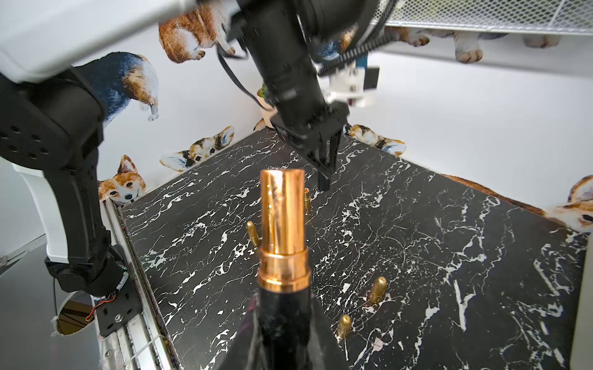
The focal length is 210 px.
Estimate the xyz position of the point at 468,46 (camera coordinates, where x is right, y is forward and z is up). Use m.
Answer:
(0.380, 0.435, 0.276)

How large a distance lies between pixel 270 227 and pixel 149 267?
20.86 inches

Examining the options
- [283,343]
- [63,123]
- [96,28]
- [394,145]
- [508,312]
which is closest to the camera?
[283,343]

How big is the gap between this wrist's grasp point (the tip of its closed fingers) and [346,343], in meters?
0.317

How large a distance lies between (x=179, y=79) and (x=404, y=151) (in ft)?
2.357

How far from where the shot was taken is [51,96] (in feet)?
0.691

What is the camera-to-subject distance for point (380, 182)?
56.7 centimetres

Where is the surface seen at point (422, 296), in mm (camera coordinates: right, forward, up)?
(241, 370, -182)

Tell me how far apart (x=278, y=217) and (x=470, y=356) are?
16.99 inches

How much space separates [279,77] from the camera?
20.6 centimetres

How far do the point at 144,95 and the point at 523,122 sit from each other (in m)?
0.916

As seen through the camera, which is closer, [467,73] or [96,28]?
[96,28]

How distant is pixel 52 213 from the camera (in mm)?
273

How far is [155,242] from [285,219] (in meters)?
0.568

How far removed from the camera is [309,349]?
6.3 centimetres

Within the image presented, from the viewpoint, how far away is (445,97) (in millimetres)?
501

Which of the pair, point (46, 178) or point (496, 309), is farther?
point (496, 309)

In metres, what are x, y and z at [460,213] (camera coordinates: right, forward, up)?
(0.395, 0.473, -0.057)

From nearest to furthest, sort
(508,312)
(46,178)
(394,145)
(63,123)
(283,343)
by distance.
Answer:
(283,343) < (63,123) < (46,178) < (508,312) < (394,145)

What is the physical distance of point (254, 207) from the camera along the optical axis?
0.558 m

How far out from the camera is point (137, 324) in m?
0.389

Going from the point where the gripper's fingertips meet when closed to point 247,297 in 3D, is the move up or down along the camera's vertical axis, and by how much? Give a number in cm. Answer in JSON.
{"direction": "down", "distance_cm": 14.8}

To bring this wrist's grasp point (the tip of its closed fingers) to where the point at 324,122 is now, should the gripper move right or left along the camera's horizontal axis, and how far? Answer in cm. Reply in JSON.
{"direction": "right", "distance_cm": 4.0}

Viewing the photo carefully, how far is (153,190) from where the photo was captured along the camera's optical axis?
2.339ft

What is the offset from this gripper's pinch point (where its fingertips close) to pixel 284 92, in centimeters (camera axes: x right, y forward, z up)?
(-0.4, 12.0, 14.3)

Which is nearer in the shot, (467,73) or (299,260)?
(299,260)

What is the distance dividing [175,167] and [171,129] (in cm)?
12.8
